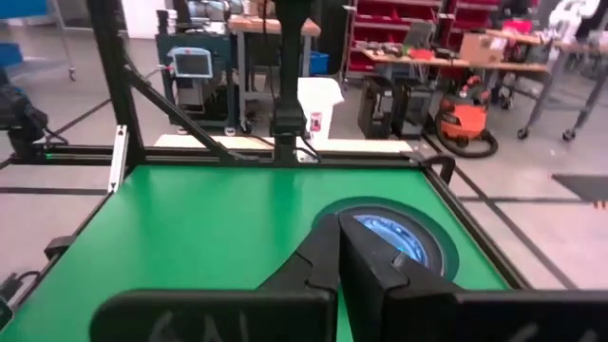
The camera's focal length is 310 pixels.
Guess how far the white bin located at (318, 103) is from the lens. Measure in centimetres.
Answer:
Roughly 236.0 centimetres
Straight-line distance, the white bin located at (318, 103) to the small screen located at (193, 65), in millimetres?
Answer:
Roughly 1069 millimetres
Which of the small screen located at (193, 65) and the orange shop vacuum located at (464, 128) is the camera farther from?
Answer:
The orange shop vacuum
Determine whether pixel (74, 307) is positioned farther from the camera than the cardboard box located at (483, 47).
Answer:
No
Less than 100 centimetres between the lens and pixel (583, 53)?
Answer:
No
